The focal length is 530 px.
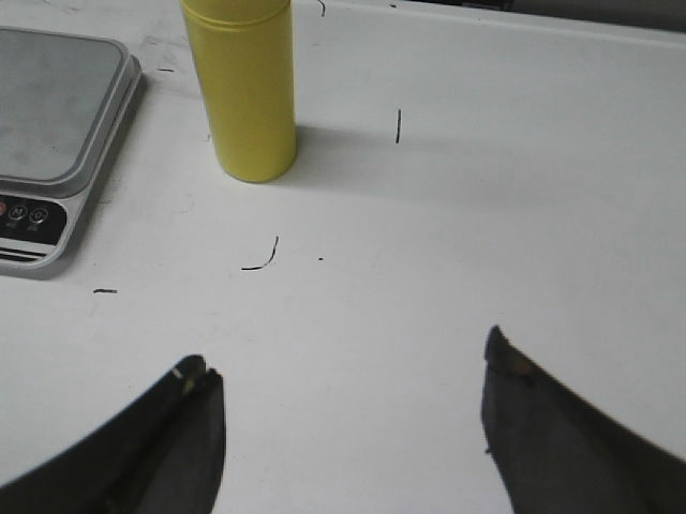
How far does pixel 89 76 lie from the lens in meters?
0.408

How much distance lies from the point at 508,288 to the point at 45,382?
313 millimetres

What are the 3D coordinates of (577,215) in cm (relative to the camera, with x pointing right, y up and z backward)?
(18.6, 2.3, -41.7)

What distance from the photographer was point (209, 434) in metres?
0.106

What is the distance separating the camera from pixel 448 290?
378 millimetres

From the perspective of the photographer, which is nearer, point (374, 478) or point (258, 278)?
point (374, 478)

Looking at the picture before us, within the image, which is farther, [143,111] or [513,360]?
[143,111]

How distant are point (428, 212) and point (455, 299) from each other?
0.075 meters

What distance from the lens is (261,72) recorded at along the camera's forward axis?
12.68 inches

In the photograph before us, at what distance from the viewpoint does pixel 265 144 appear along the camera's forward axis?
0.379 m

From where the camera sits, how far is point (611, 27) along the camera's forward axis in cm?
53.3

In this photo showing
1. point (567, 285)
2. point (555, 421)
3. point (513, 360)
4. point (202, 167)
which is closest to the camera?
point (555, 421)

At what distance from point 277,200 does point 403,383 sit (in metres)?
0.167

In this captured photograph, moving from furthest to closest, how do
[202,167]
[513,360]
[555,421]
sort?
[202,167]
[513,360]
[555,421]

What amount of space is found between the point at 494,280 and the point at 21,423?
0.320 meters

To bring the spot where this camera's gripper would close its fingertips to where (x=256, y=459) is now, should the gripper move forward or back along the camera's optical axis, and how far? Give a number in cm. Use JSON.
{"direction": "forward", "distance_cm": 19.9}

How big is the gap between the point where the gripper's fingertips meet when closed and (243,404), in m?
0.234

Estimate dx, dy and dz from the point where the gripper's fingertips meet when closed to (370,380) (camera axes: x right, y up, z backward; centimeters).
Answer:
(1.7, -5.6, -22.6)

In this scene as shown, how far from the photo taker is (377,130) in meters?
0.451

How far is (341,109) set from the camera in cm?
46.0

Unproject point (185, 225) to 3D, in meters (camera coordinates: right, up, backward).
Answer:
(-0.114, 0.014, -0.393)

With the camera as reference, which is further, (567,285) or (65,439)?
(567,285)

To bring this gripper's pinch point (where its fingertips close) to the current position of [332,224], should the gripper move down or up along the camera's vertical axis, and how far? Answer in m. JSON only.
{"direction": "up", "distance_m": 0.047}

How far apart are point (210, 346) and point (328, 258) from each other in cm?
10.3

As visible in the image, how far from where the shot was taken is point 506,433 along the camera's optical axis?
10.1 centimetres

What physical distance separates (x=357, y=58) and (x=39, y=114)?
269 mm

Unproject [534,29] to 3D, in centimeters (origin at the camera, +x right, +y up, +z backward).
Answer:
(19.2, 21.3, -52.6)
